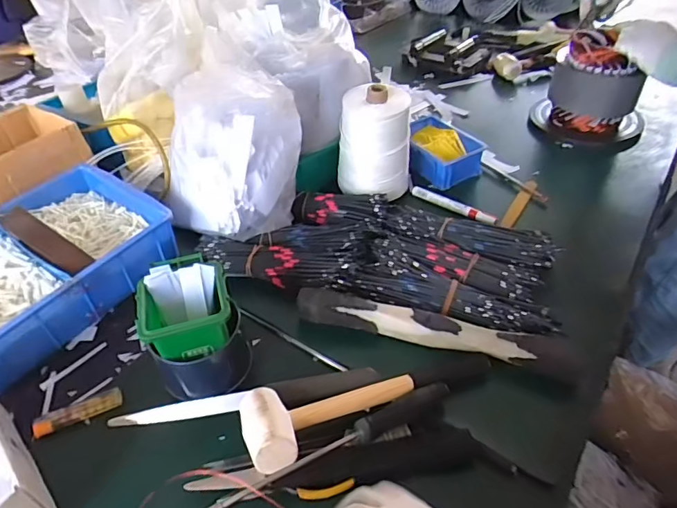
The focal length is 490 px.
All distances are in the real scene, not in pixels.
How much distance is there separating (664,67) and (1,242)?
104.0 cm

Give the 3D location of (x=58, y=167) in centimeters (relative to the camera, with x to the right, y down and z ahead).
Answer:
(-41.1, -12.8, 72.0)

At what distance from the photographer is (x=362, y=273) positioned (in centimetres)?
63.1

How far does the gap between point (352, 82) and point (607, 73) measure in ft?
1.517

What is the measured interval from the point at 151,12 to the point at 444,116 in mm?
568

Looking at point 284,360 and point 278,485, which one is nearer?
point 278,485

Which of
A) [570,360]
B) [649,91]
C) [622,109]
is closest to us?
[570,360]

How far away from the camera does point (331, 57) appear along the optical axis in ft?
2.236

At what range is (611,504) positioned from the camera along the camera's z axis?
2.910ft

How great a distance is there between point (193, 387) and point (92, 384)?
139 millimetres

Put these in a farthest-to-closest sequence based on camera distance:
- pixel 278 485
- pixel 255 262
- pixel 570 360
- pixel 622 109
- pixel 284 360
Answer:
pixel 622 109
pixel 255 262
pixel 284 360
pixel 570 360
pixel 278 485

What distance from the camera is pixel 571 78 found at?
2.918 ft

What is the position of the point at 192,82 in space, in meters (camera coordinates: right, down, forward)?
(-0.203, -0.240, 0.683)

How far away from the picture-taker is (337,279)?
620 millimetres

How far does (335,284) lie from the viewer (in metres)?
0.622

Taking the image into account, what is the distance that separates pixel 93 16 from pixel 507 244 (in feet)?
2.259

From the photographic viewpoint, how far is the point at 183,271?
1.669 ft

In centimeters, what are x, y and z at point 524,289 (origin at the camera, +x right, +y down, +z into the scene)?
(22.3, 4.3, 59.0)

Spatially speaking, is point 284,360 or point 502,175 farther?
point 502,175

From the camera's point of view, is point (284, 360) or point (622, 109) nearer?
point (284, 360)

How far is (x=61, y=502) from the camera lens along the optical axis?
1.512 feet

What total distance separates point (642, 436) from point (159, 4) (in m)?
1.083

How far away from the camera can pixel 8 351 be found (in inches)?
21.12
